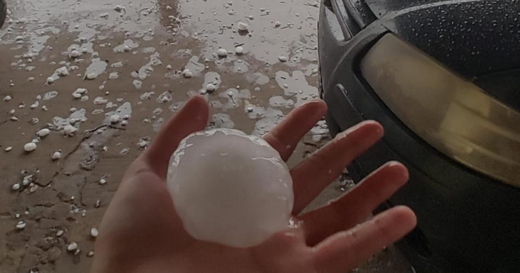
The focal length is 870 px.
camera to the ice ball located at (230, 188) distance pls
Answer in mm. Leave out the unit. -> 494
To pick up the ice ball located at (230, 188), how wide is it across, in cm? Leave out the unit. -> 7.7
